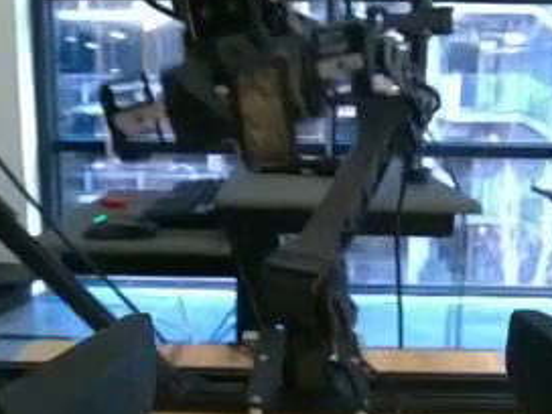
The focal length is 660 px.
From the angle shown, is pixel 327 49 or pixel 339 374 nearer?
pixel 327 49

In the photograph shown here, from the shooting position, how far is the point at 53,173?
11.802 ft

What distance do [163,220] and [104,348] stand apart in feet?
3.875

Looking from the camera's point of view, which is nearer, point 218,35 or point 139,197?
point 218,35

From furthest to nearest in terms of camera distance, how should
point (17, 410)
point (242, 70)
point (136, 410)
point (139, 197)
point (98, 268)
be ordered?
point (139, 197) > point (98, 268) > point (242, 70) > point (136, 410) > point (17, 410)

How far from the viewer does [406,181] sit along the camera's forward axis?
1.335 meters

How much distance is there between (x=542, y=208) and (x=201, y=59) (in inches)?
137.57

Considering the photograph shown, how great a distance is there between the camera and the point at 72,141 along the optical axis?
356.1cm

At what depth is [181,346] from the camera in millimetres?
836

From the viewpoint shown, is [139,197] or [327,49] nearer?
[327,49]

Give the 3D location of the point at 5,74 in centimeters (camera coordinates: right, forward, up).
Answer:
(-132.9, 322.9, 65.1)

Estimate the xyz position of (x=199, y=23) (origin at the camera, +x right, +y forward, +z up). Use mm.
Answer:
(-51, 440, 122)

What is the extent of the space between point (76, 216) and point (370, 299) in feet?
8.337

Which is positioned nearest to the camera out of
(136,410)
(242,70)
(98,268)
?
(136,410)

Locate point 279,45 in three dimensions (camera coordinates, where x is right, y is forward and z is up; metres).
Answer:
(0.002, 0.427, 0.104)

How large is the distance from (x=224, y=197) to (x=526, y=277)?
9.664 feet

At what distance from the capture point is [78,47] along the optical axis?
135.98 inches

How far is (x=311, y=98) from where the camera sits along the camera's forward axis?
44.2cm

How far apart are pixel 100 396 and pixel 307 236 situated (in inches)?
23.27

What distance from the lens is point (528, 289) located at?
365.8 cm

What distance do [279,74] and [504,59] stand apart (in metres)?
3.431

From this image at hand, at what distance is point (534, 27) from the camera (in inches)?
138.02

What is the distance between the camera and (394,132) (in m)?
0.740
